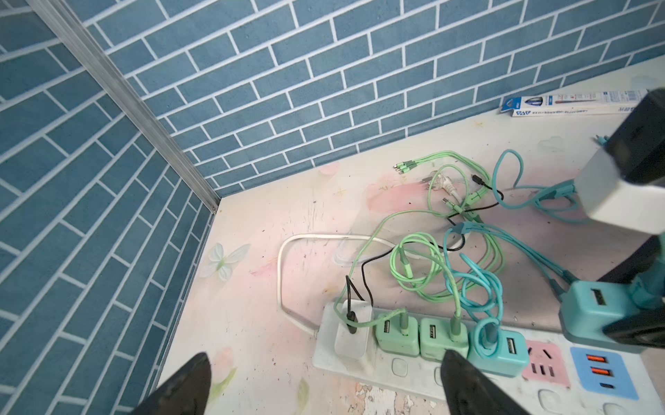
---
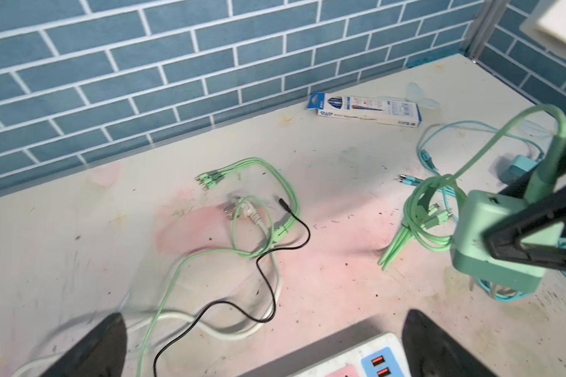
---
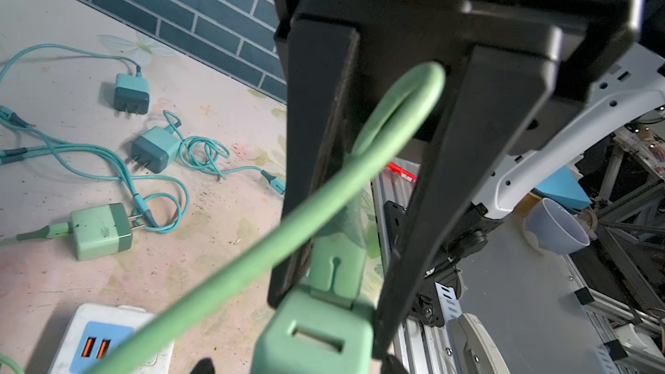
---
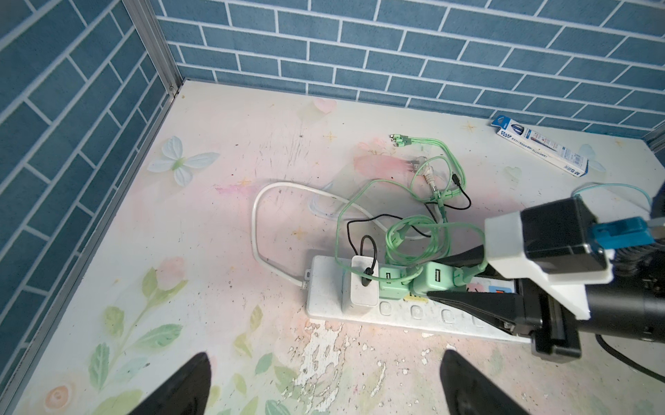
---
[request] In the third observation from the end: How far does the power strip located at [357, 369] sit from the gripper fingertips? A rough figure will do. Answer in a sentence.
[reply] The power strip located at [357, 369] is 26 cm away.
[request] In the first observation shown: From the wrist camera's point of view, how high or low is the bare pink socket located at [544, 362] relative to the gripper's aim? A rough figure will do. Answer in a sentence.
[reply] Offset is 12 cm down.
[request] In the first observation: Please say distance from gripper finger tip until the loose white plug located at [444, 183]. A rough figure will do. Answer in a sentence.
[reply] It measures 40 cm.
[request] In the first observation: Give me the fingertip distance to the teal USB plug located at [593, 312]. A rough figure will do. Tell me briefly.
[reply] Around 19 cm to the teal USB plug located at [593, 312].
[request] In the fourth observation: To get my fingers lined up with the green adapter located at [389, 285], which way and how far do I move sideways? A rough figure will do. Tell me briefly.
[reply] 8 cm right, more or less.
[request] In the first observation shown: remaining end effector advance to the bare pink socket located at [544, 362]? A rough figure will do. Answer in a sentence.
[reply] I'd say 8 cm.
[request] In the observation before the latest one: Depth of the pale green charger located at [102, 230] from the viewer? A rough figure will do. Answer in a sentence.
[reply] That's 30 cm.
